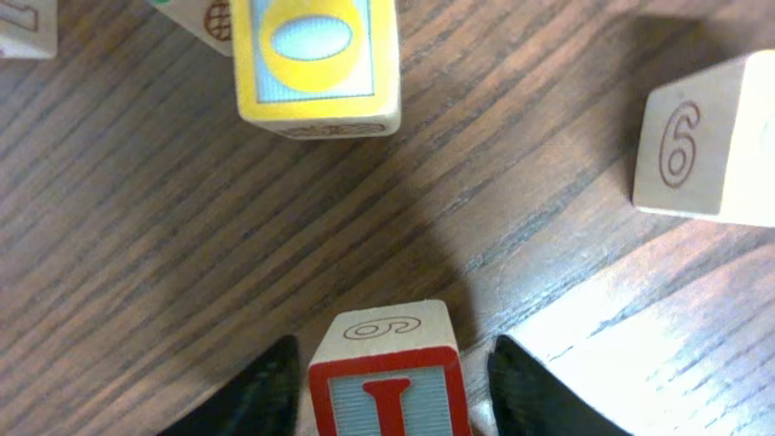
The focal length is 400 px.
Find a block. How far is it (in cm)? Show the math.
Pixel: (706, 151)
Edges: (704, 70), (704, 218)
Size in the image = 218 - 70 = 148 px
True size ≈ 3.0 cm
Distance from the camera = focal length * true size / size in the image = 400 * 3.0 / 148 = 8.1 cm
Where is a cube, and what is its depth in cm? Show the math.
Pixel: (385, 374)
Edges: (310, 388), (460, 366)
Size in the image = sqrt((460 - 310)^2 + (388 - 366)^2) = 152 px
True size ≈ 2.9 cm
Distance from the camera = focal length * true size / size in the image = 400 * 2.9 / 152 = 7.6 cm
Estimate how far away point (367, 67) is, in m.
0.071
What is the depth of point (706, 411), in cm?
10.4
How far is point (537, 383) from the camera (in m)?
0.071
